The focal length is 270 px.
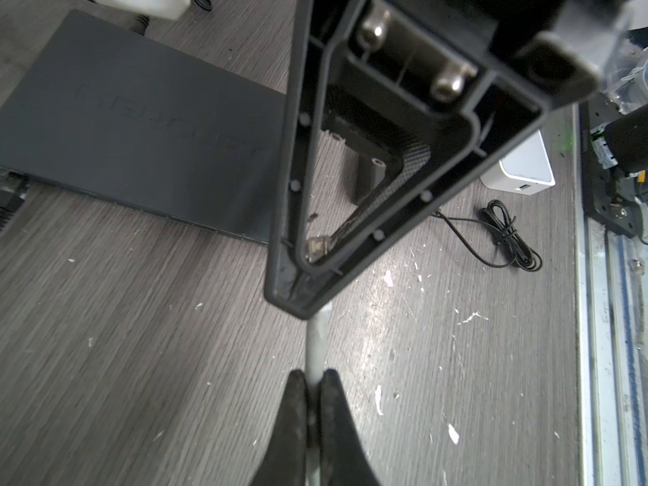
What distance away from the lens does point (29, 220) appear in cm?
13.9

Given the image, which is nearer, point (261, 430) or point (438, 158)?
point (438, 158)

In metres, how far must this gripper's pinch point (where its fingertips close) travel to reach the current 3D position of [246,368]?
0.078

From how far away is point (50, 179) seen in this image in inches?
4.98

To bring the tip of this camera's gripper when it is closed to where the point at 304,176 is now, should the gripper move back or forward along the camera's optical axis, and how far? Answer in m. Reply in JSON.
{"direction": "back", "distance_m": 0.023}

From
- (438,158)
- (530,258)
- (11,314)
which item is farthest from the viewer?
(530,258)

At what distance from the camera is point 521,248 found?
250 mm

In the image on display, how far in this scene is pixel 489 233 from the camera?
26.0 cm

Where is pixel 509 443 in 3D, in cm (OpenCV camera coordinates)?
(13.4, 13.6, 21.0)

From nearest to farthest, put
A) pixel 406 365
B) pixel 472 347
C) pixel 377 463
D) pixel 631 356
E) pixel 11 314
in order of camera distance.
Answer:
pixel 11 314
pixel 377 463
pixel 406 365
pixel 472 347
pixel 631 356

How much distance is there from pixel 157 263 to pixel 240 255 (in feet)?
0.159

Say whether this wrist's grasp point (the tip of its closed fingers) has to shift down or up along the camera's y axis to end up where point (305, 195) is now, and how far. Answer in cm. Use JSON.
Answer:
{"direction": "up", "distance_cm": 6.0}

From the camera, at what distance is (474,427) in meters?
0.203

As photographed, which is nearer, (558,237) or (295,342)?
(295,342)

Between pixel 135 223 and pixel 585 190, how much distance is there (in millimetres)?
449

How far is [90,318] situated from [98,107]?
108 mm

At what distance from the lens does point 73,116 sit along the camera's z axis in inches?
5.38

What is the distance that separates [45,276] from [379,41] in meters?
0.186

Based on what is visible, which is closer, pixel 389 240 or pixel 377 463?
pixel 389 240

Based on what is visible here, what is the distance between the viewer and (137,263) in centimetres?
15.2

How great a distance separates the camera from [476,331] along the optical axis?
0.739 ft

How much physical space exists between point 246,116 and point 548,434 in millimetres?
315

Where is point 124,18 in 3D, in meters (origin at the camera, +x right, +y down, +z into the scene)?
(-0.147, -0.155, 0.187)

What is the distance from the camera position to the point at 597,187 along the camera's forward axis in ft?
1.065

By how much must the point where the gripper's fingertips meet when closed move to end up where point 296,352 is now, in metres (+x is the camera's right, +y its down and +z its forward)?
(-0.012, 0.016, 0.076)

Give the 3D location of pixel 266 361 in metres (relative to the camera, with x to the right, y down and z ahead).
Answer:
(-0.035, 0.066, 0.164)

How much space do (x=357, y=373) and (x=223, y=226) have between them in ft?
0.402
